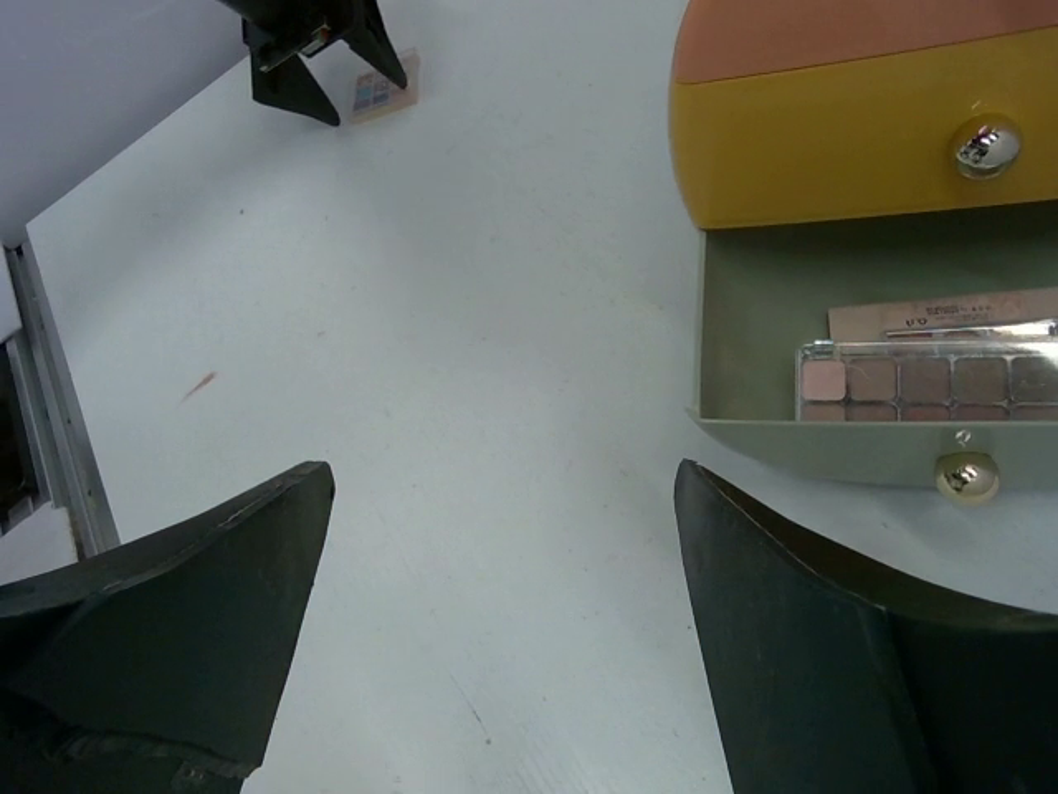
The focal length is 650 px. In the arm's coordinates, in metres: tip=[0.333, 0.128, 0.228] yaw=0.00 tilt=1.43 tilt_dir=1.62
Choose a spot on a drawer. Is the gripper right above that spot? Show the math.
Drawer: at (853, 139)
Going straight down, the gripper lands at: (636, 649)
Offset right in the image ~ 0.119 m
Offset up in the image ~ 0.155 m
Image right, in the arm's axes = (cos(yaw), sin(yaw)) = (cos(0.00), sin(0.00)) = (1.000, 0.000)
Image up, in the arm's axes = (-sin(yaw), cos(yaw)) = (0.000, 1.000)
Move = offset right * image right + offset up * image up = 0.119 * (1.000, 0.000) + 0.155 * (0.000, 1.000) = (0.119, 0.155) m
Goal = tip + move = (0.333, 0.128) + (0.119, 0.155) = (0.452, 0.283) m
Length of the move = sqrt(0.119**2 + 0.155**2) = 0.195 m
Lined up (within 0.02 m)? 0.195 >= 0.02, so no
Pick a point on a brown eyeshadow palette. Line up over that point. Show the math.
Brown eyeshadow palette: at (853, 381)
Going straight down, the gripper lands at: (636, 649)
Offset right in the image ~ 0.118 m
Offset up in the image ~ 0.103 m
Image right, in the arm's axes = (cos(yaw), sin(yaw)) = (cos(0.00), sin(0.00)) = (1.000, 0.000)
Image up, in the arm's axes = (-sin(yaw), cos(yaw)) = (0.000, 1.000)
Move = offset right * image right + offset up * image up = 0.118 * (1.000, 0.000) + 0.103 * (0.000, 1.000) = (0.118, 0.103) m
Goal = tip + move = (0.333, 0.128) + (0.118, 0.103) = (0.451, 0.231) m
Length of the move = sqrt(0.118**2 + 0.103**2) = 0.157 m
Lined up before the move (within 0.02 m)? 0.157 >= 0.02, so no
